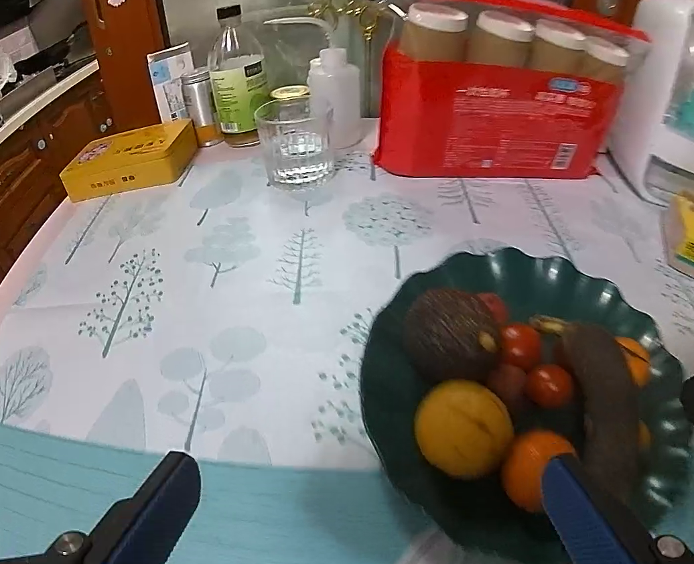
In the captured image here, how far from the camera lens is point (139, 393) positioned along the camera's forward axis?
0.268 m

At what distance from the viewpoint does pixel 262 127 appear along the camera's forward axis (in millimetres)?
398

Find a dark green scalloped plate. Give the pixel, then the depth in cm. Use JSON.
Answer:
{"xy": [543, 283], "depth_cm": 30.6}

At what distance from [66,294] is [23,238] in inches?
42.79

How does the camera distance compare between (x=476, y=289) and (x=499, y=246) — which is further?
(x=499, y=246)

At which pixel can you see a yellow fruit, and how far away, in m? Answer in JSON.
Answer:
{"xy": [463, 430], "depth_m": 0.187}

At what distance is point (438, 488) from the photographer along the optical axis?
0.199 meters

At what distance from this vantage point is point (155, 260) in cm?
37.2

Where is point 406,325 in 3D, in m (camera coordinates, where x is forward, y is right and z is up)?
(0.243, 0.035, -0.026)

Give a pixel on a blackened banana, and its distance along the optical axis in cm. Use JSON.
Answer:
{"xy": [603, 403], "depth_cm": 18.9}

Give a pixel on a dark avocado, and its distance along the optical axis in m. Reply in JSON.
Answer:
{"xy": [449, 333], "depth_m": 0.219}

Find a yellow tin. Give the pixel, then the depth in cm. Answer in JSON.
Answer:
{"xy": [131, 160], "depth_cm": 45.3}

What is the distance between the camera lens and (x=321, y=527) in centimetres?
20.1

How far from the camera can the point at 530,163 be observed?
43.5 centimetres

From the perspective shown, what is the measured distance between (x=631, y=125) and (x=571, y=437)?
1.404 feet

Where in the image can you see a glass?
[299,145]

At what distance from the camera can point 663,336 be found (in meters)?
0.282

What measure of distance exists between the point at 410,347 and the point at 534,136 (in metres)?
0.312

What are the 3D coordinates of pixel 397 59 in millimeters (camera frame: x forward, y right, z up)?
(345, 44, 211)

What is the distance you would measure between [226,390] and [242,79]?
1.261 feet

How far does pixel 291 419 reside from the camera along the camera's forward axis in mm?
251

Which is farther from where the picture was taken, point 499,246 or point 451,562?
point 499,246

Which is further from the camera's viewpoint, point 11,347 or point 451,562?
point 11,347
